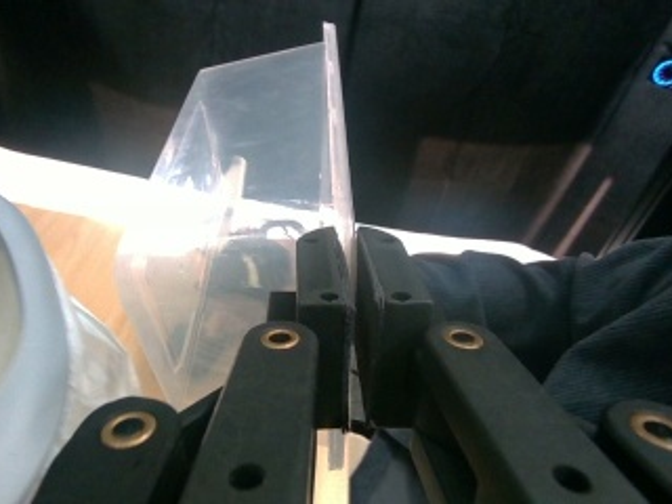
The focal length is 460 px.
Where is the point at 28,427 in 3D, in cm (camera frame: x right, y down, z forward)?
(-8.4, 4.8, 11.8)

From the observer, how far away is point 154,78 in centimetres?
124.7

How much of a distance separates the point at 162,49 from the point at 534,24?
95.5 centimetres

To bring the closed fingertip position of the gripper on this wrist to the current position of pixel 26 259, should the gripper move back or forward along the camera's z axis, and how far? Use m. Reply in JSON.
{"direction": "forward", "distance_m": 0.050}

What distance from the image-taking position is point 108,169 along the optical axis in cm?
143.7

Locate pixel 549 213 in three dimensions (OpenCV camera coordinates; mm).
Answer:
(669, -122, 1486)

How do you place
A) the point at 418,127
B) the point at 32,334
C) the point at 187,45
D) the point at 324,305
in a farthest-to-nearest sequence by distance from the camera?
the point at 418,127 > the point at 187,45 > the point at 32,334 > the point at 324,305

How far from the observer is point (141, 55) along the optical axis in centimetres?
121.5

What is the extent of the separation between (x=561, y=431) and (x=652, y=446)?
1.1 centimetres

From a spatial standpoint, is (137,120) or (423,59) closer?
(423,59)

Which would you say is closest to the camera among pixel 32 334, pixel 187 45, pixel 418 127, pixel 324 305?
pixel 324 305

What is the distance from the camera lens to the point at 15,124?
4.439ft

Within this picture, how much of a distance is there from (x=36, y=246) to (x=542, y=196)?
148.3cm

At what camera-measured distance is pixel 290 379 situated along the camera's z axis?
0.063 m

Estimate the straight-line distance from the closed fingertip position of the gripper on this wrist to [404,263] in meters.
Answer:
0.024

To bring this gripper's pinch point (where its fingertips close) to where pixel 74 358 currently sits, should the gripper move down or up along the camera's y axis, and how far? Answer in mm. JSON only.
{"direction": "down", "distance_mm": 29}

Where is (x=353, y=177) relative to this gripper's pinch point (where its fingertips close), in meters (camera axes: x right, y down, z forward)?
(0.051, -0.237, 1.299)

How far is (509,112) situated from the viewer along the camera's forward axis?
1.286 metres

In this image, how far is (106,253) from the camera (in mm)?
529

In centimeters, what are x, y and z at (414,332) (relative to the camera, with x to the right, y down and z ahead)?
(1.3, 1.4, 8.0)

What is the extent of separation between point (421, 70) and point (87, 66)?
0.928 meters

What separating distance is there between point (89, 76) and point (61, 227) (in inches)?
36.36

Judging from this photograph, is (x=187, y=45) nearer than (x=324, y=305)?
No

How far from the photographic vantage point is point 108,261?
0.520m

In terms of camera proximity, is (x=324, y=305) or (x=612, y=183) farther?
(x=612, y=183)

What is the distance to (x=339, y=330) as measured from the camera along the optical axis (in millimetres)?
81

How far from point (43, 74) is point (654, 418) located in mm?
1583
